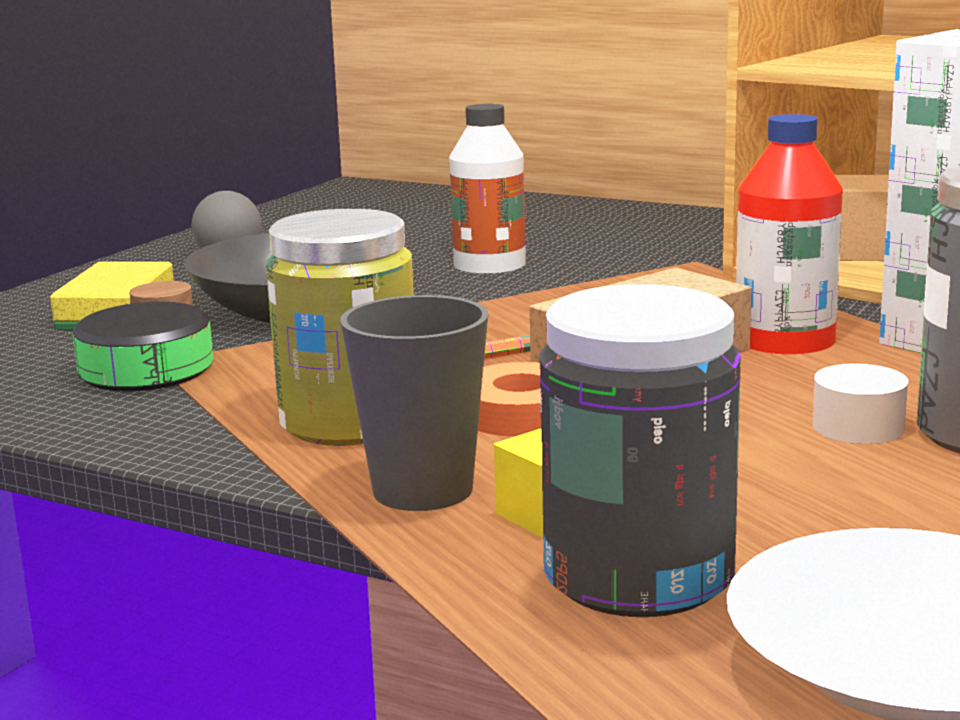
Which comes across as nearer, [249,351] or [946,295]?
[946,295]

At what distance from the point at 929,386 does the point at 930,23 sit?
54.4 cm

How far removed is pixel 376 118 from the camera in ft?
4.903

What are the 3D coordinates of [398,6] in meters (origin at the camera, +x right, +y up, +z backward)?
(-0.081, 0.350, -1.443)

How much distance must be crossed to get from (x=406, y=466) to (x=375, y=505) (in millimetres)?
32

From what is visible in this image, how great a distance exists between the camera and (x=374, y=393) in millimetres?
694

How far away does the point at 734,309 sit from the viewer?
0.914 m

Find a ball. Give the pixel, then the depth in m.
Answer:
(224, 218), 1.168 m

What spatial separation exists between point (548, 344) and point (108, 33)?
3310 mm

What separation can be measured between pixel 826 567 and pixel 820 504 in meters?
0.100

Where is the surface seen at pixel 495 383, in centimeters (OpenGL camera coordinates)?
(0.9, -1.4, -84.0)

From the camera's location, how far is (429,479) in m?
0.708

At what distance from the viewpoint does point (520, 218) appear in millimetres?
1139

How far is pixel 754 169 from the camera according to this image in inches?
36.00

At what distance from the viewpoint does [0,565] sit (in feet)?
7.511

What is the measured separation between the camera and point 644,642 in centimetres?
58.7

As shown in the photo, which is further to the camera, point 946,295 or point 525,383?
point 525,383
